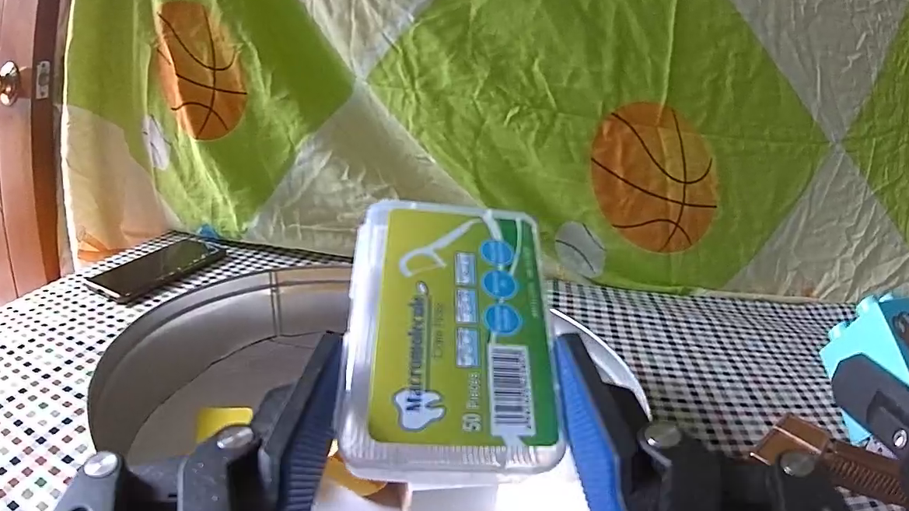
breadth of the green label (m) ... 0.04
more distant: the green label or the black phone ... black phone
